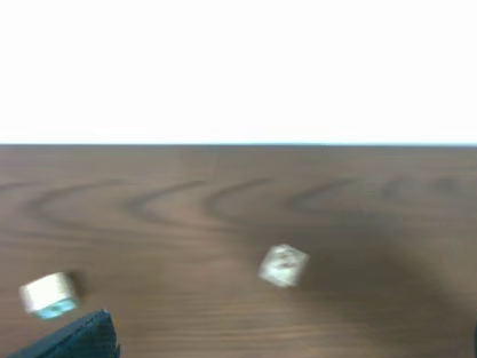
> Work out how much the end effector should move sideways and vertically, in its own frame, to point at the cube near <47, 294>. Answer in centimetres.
23.4 centimetres to the left and 15.7 centimetres down
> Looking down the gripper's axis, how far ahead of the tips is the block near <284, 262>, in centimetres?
26.9 centimetres
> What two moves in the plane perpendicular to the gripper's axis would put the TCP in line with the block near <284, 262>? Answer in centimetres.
0.7 centimetres to the left and 15.7 centimetres down
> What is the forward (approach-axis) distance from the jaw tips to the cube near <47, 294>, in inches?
8.3 inches
